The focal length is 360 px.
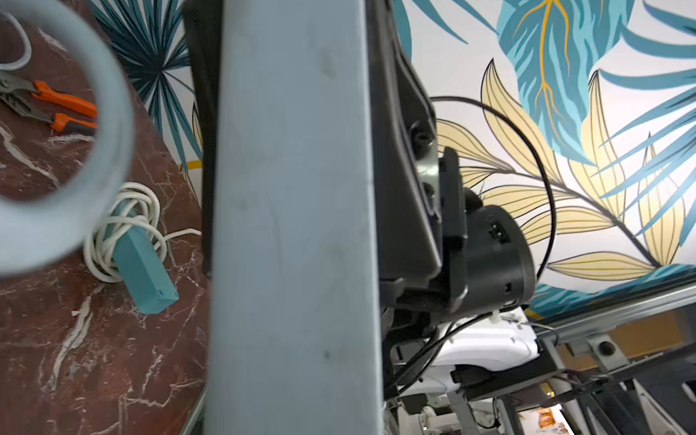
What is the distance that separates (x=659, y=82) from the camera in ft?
2.152

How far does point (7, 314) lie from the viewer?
290 mm

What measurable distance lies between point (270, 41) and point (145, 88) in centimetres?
75.3

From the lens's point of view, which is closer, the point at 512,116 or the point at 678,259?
the point at 512,116

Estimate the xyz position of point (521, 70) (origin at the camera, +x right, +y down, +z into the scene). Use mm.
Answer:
(272, -224, 651)

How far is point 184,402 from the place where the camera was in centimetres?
46.6

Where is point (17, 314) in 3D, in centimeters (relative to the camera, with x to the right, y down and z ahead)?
(-31.9, 8.8, 29.8)

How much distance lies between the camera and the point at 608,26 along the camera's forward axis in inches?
24.83

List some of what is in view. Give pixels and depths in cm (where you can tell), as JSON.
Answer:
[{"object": "coiled cord", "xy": [103, 251]}, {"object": "strip", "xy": [293, 235], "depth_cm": 5.8}]

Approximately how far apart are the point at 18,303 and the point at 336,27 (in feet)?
1.362

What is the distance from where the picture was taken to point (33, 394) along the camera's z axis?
28.9cm

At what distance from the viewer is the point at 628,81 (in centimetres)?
65.5

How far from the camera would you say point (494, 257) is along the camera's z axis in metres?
0.211

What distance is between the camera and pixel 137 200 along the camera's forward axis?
1.421 ft

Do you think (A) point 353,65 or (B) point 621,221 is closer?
(A) point 353,65

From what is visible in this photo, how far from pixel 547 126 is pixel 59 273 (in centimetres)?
75.0

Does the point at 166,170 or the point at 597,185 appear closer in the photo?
the point at 166,170

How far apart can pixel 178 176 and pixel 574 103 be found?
2.284 feet
